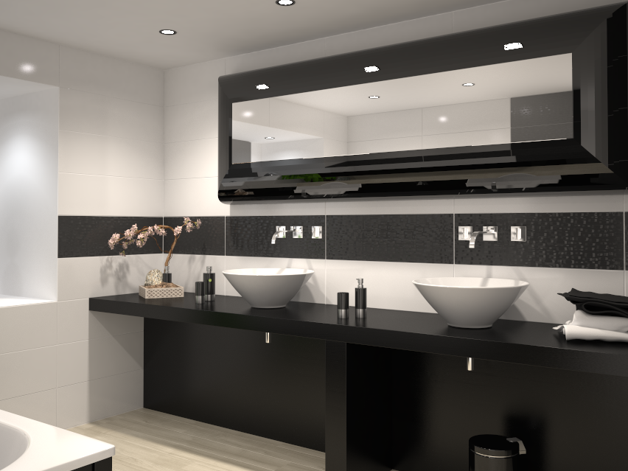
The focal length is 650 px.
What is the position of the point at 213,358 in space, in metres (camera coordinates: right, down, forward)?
(-0.68, 0.83, 4.42)

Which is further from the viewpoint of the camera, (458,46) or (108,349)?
(108,349)

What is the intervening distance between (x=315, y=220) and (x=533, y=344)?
1.76m

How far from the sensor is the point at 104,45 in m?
4.26

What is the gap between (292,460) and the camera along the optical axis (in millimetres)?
3775

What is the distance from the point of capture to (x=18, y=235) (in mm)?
4516

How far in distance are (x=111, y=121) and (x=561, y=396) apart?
11.0ft

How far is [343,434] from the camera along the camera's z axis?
3.26 meters

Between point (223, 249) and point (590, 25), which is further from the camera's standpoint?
point (223, 249)

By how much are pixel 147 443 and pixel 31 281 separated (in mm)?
1362

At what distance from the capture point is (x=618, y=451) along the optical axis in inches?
117

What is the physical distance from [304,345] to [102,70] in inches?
92.7

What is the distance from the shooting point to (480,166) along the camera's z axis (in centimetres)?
326

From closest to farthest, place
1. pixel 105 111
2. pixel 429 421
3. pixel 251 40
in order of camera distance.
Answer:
pixel 429 421, pixel 251 40, pixel 105 111

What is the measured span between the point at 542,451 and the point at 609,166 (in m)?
1.38

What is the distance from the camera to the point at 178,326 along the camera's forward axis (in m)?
4.62

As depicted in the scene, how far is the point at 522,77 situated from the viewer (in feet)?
10.2

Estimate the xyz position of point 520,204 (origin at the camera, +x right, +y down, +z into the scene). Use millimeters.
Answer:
(1068, -161, 3393)

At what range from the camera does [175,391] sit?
464 centimetres

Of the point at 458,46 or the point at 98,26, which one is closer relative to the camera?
the point at 458,46

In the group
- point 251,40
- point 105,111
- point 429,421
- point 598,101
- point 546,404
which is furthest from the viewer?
point 105,111

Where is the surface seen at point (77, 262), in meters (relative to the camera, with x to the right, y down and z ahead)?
(-1.58, 0.18, 4.37)

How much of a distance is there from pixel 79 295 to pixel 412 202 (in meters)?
2.31
